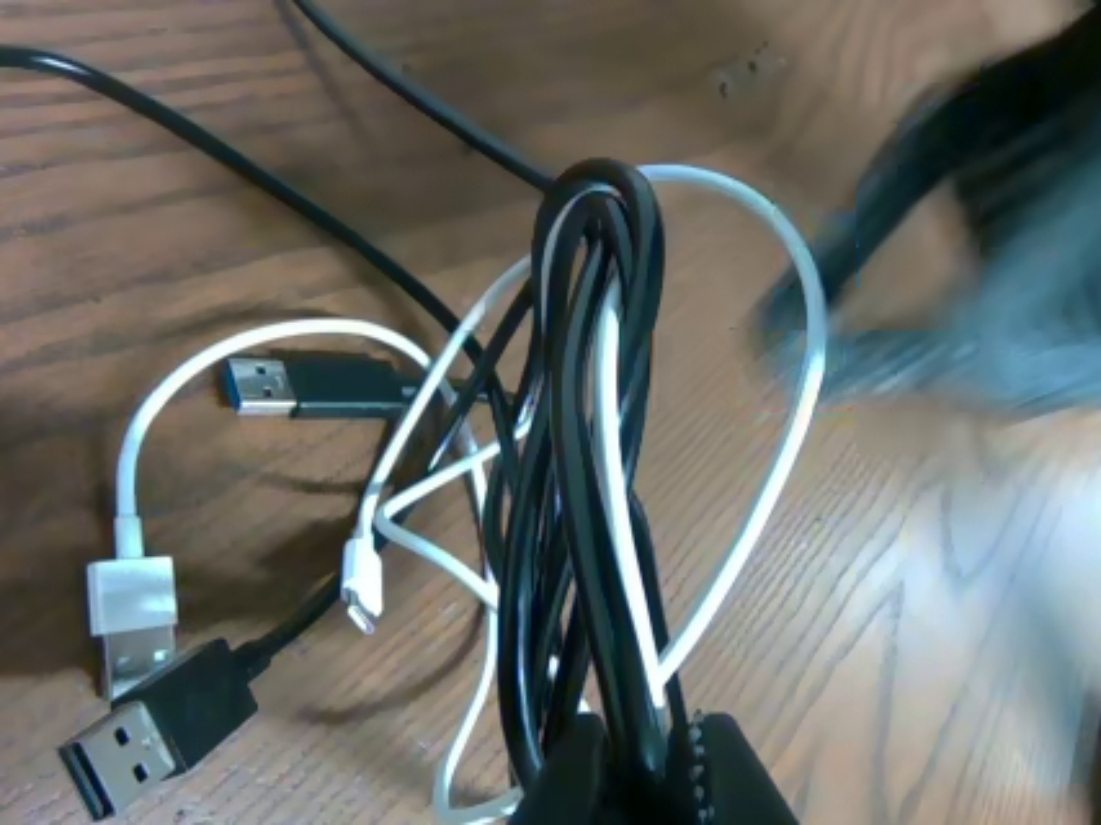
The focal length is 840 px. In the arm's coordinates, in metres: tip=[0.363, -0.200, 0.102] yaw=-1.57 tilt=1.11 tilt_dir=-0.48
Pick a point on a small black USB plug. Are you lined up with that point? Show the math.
Small black USB plug: at (181, 710)
Spot straight below the gripper: (268, 805)
Error right in the picture ≈ -0.024 m
Error up in the picture ≈ 0.014 m
Picture right, in the arm's axes = (cos(yaw), sin(yaw)) = (cos(-1.57), sin(-1.57)) = (0.001, -1.000)
Picture up, in the arm's axes = (-sin(yaw), cos(yaw)) = (1.000, 0.001)
Move = error right × picture right + error up × picture up = -0.024 × (0.001, -1.000) + 0.014 × (1.000, 0.001) = (0.014, 0.024) m
New position = tip + move = (0.363, -0.200) + (0.014, 0.024) = (0.377, -0.176) m
Length of the move = √(0.014² + 0.024²) = 0.028 m
Lined up (within 0.02 m)? 0.028 ≥ 0.02, so no
